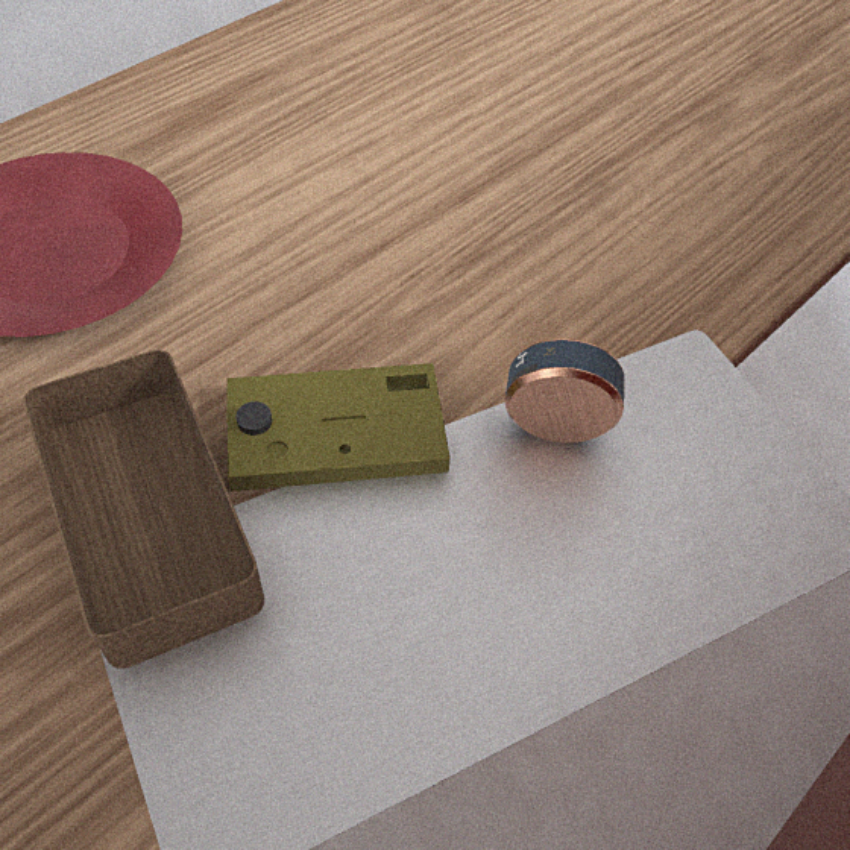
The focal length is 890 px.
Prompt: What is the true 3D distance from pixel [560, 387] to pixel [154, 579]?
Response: about 0.31 m

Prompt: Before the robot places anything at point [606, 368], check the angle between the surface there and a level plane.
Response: about 34°

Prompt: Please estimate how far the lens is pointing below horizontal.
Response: about 54°

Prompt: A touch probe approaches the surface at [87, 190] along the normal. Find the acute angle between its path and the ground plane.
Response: about 71°

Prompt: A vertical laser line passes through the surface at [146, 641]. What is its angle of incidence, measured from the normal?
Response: about 90°

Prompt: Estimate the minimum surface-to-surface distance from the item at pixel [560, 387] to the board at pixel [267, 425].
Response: about 0.05 m

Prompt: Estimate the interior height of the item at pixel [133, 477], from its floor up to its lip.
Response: about 0.05 m

